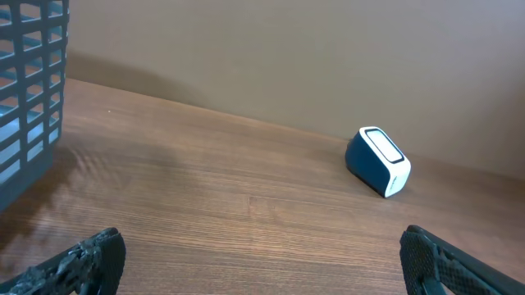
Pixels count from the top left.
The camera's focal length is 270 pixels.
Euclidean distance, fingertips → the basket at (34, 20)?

about 25.1 cm

